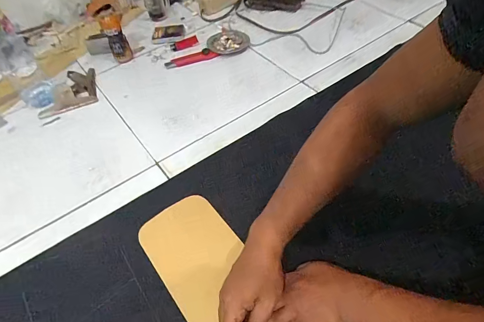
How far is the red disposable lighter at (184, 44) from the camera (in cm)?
87.9
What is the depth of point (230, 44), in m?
0.857
